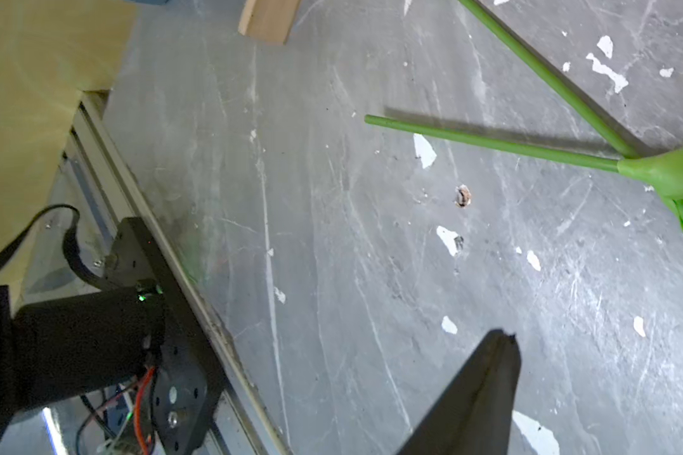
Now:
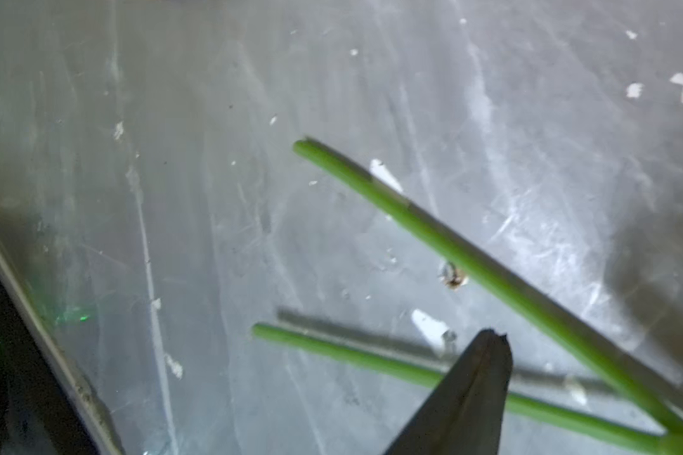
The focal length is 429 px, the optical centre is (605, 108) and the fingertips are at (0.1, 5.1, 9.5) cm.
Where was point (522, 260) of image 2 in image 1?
[503, 182]
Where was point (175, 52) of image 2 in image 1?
[293, 78]
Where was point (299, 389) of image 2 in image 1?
[363, 295]
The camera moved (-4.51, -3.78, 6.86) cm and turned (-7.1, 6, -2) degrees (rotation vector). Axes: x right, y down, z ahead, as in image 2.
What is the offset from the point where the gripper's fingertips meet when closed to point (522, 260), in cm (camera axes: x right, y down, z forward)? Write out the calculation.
Match in image 1: (503, 182)
Lens distortion: small
Corrected for the turn = (503, 182) rotated by (7.1, -6, 2) degrees = (454, 125)
Disparity in y = 125 - 260 = -135 px
Pixels from centre = 125 - 108 = 17 px
Depth = (focal length × move down - pixels from centre × move ahead) / disparity = (429 × (-3.78) - 17 × 6.86) / (-135) = (-1621.62 - 116.62) / (-135) = -1738.24 / (-135) = 12.9 cm
Right of the camera ≈ -2.5 cm
Down from the camera ≈ 4.3 cm
Offset = (right, down, depth) - fingertips = (-2.5, 4.3, 12.9) - (0.1, 5.1, 9.5) = (-2.6, -0.8, 3.4) cm
If I closed now, would that point be between the fingertips? no
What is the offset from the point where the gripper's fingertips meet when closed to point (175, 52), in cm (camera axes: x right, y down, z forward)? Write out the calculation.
Match in image 1: (293, 78)
Lens distortion: small
Corrected for the turn = (293, 78) rotated by (7.1, -6, 2) degrees = (214, 6)
Disparity in y = 6 - 52 = -46 px
Pixels from centre = 6 - 108 = -102 px
Depth = (focal length × move down - pixels from centre × move ahead) / disparity = (429 × (-3.78) - (-102) × 6.86) / (-46) = (-1621.62 - (-699.72)) / (-46) = -921.9 / (-46) = 20.0 cm
Right of the camera ≈ -20.2 cm
Down from the camera ≈ -2.4 cm
Offset = (right, down, depth) - fingertips = (-20.2, -2.4, 20.0) - (0.1, 5.1, 9.5) = (-20.3, -7.5, 10.5) cm
If I closed now, would that point be between the fingertips? no
